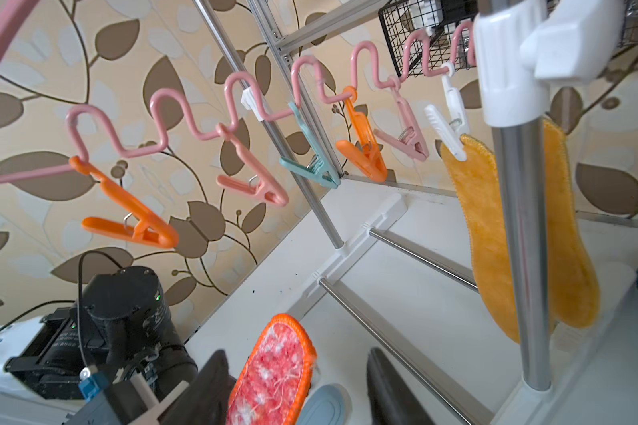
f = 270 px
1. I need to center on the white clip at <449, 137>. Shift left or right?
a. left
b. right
b.
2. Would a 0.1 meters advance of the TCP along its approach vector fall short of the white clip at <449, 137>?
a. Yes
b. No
a.
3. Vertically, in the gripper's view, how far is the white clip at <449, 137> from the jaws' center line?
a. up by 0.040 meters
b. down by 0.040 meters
a.
